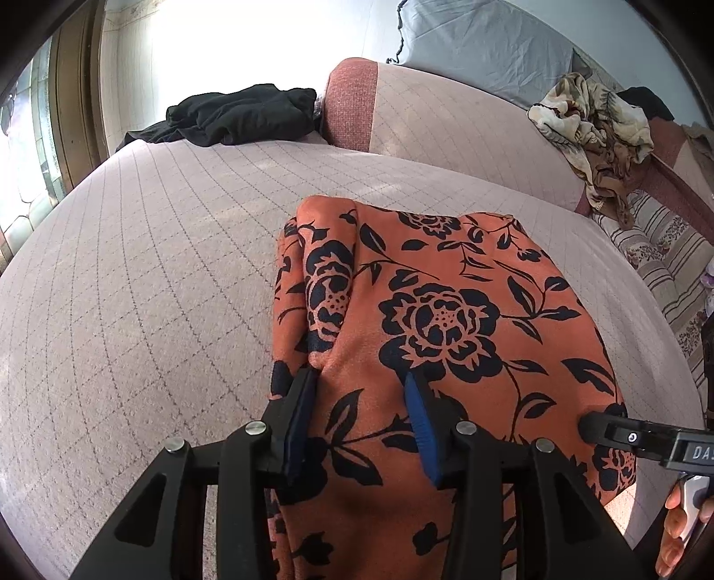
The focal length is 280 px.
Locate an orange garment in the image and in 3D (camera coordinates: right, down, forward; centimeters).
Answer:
[446,321], at (4.9, 0.8, 14.2)

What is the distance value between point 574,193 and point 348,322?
2.613 ft

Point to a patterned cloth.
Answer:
(594, 134)

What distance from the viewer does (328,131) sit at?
1.585 feet

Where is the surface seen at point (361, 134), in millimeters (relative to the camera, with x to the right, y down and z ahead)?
(11, -347, 472)

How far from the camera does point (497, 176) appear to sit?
1.705 feet

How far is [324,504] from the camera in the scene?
0.081 meters

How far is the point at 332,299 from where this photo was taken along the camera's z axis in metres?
0.137

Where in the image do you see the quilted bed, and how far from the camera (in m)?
(147, 277), 0.179 m

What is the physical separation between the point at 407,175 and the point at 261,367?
1.239 feet

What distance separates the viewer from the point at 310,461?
9.1 cm

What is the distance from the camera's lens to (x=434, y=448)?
73 mm

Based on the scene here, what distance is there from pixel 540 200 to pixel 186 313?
2.310 feet

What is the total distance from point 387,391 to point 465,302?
77 millimetres

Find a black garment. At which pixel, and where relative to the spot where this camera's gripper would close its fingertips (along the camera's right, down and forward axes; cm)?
(232, 116), offset (-20.8, -35.7, 21.6)

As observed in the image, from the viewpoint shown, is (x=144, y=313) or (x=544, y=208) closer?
(x=144, y=313)

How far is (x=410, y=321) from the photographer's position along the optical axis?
13.9cm

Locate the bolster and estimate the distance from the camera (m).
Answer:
[446,121], 0.450 m

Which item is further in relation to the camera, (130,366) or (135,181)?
(135,181)

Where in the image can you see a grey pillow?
(482, 49)

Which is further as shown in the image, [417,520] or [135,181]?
[135,181]

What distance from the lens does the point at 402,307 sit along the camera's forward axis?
14.4 cm

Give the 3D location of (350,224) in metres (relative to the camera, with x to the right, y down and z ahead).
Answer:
(-0.003, -0.056, 0.179)
